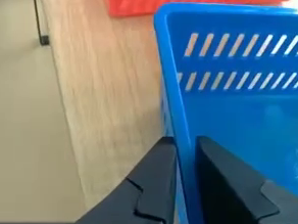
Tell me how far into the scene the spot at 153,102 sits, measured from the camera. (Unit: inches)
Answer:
6.5 in
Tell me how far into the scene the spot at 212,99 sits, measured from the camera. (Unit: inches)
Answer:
6.8 in
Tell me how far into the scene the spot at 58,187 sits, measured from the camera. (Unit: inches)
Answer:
10.9 in
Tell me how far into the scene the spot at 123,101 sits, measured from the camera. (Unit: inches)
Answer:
6.3 in
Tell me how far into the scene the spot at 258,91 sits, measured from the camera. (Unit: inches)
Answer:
7.0 in
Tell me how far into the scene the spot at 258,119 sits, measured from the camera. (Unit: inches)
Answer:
6.8 in
